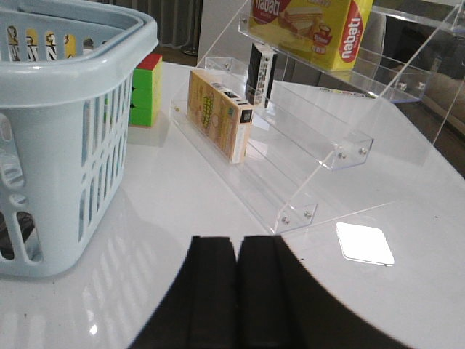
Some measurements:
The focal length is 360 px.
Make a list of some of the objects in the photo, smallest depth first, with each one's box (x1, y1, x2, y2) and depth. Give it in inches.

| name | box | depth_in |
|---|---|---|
| light blue plastic basket | [0, 0, 158, 277] | 7.5 |
| white square sticker | [336, 222, 395, 265] | 15.5 |
| orange cardboard box | [249, 0, 373, 71] | 16.9 |
| orange cardboard box | [187, 69, 253, 164] | 19.0 |
| green and red box | [129, 53, 162, 127] | 20.9 |

